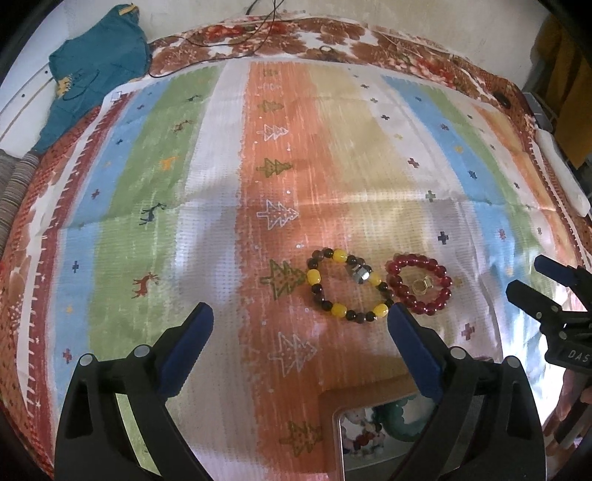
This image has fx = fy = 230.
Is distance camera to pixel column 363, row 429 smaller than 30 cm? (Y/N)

Y

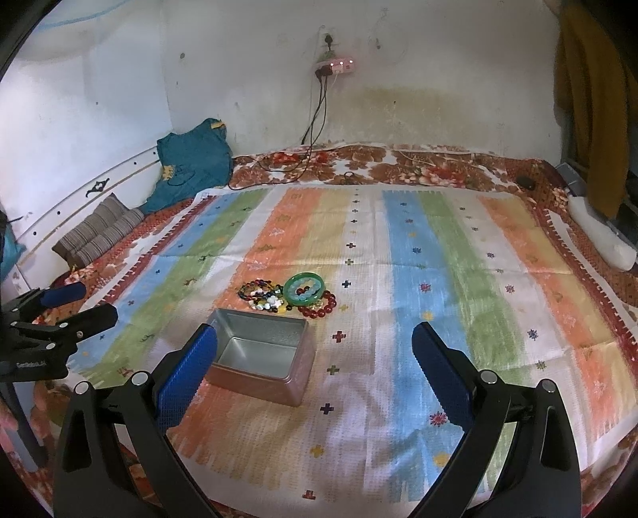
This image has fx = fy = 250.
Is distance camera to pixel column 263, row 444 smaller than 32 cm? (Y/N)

Y

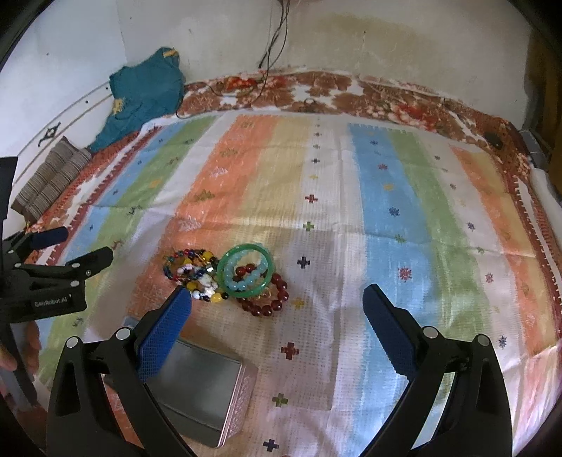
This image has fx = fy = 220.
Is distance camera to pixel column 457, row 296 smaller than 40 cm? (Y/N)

Y

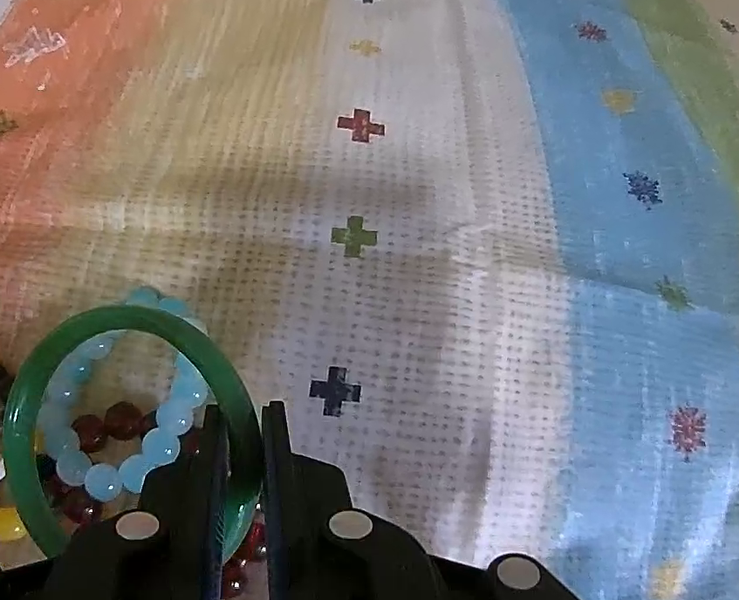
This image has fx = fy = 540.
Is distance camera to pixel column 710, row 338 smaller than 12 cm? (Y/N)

N

